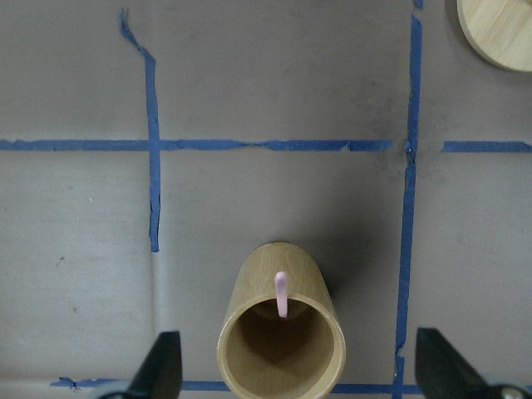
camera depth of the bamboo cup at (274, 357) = 30.8 cm
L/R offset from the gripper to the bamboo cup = Left 0.7 cm
